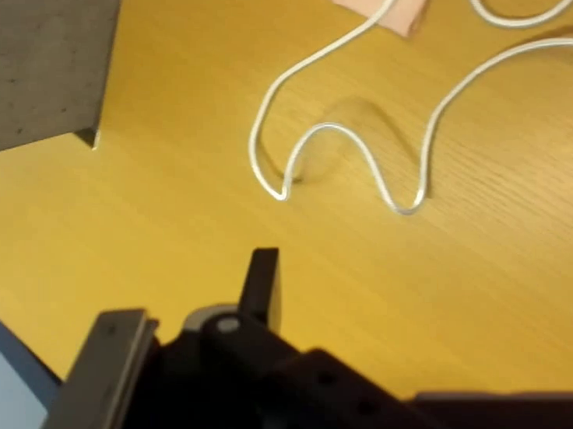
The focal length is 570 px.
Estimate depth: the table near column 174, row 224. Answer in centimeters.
70.0 cm.
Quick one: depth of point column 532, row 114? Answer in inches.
16.4 in.
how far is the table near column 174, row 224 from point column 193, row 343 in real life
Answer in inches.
23.3 in.
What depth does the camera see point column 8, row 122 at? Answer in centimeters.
60.5 cm.
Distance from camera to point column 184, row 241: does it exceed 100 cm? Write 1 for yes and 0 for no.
0
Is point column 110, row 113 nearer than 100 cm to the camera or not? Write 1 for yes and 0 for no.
1
